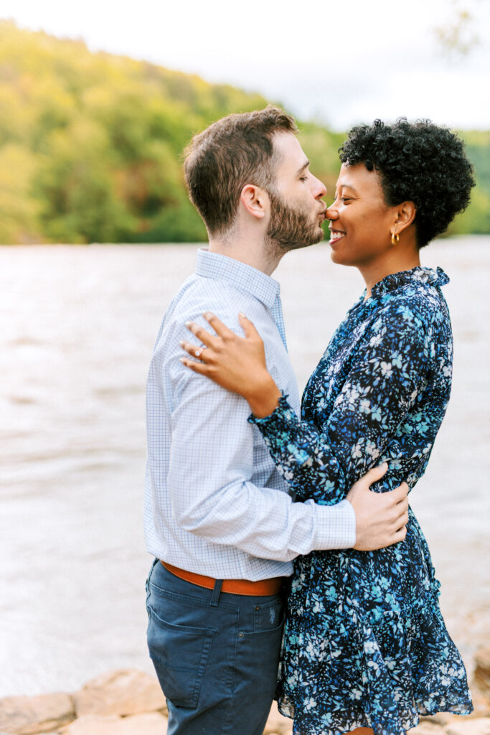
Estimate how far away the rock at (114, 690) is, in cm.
284.6
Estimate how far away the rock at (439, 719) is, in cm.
264.6
